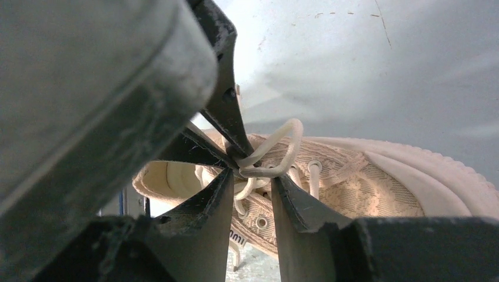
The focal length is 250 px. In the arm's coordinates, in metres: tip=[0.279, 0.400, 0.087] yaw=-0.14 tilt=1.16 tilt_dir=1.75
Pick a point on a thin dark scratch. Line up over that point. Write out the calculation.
Thin dark scratch: at (387, 38)
Where the gripper would land: (250, 171)
Error right in the image ≈ 0.070 m
Error up in the image ≈ 0.098 m
Image right, in the arm's axes = (cos(yaw), sin(yaw)) = (cos(-0.14), sin(-0.14)) = (0.990, -0.140)
Image up, in the arm's axes = (-sin(yaw), cos(yaw)) = (0.140, 0.990)
Move = error right × image right + error up × image up = 0.070 × (0.990, -0.140) + 0.098 × (0.140, 0.990) = (0.083, 0.087) m
New position = tip + move = (0.279, 0.400) + (0.083, 0.087) = (0.362, 0.487) m
Distance to move = √(0.083² + 0.087²) = 0.120 m
Lined up before moving (within 0.02 m)? 0.120 ≥ 0.02, so no
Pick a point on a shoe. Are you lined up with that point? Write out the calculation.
Shoe: at (373, 178)
Where the gripper would land: (250, 171)
Error right in the image ≈ 0.059 m
Error up in the image ≈ -0.005 m
Image right, in the arm's axes = (cos(yaw), sin(yaw)) = (cos(-0.14), sin(-0.14)) = (0.990, -0.140)
Image up, in the arm's axes = (-sin(yaw), cos(yaw)) = (0.140, 0.990)
Move = error right × image right + error up × image up = 0.059 × (0.990, -0.140) + (-0.005) × (0.140, 0.990) = (0.058, -0.013) m
New position = tip + move = (0.279, 0.400) + (0.058, -0.013) = (0.337, 0.387) m
Distance to move = √(0.058² + (-0.013)²) = 0.059 m
Lined up (within 0.02 m)? 0.059 ≥ 0.02, so no
